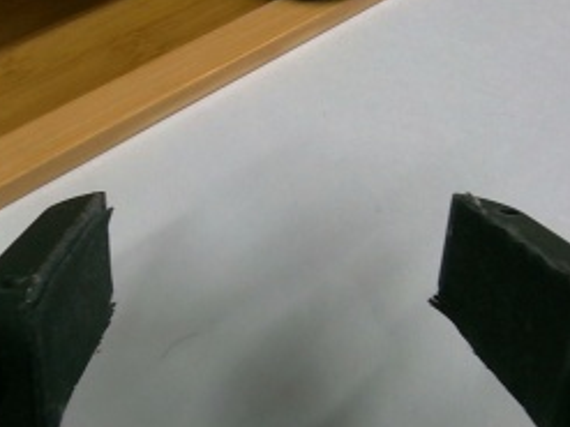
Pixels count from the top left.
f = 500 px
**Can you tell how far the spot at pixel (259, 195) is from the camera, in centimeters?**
Somewhere near 16.4 cm.

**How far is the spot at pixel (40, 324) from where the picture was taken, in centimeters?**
Somewhere near 6.5 cm.

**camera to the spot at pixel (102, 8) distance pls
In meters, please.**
I'd say 0.204 m.

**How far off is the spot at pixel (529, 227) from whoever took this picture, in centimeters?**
Approximately 8.5 cm.

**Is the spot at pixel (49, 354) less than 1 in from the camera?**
no

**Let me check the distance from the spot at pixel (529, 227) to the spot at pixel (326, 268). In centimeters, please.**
The distance is about 7.4 cm.

